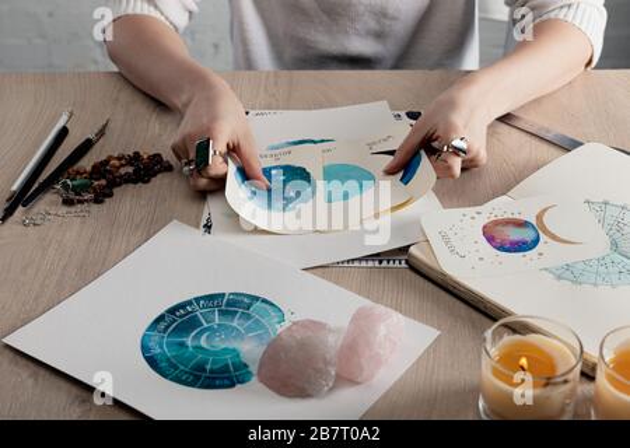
<question>Where along the depth axis is the glass candle holder at x=529, y=370, counting from the camera? Roughly is fine.</question>
<answer>4 feet</answer>
<question>What's the distance to the rose quartz crystal at x=300, y=360 from the camera position? Roughly is fine.</question>
<answer>4 feet</answer>
<question>Please give distance of the white paper sheet at x=324, y=241 from the black pen at x=65, y=165. Roughly is fine.</question>
<answer>1 foot</answer>
<question>Using depth, how far is pixel x=592, y=95 from the glass candle holder at x=529, y=370? Roughly is fine.</question>
<answer>2 feet</answer>
<question>How far into the scene is the white paper sheet at x=324, y=241, counting from the camera? Roughly is fine.</question>
<answer>4 feet</answer>
<question>Depth of the black pen at x=65, y=165 from the viewer? Roughly is fine.</question>
<answer>5 feet</answer>
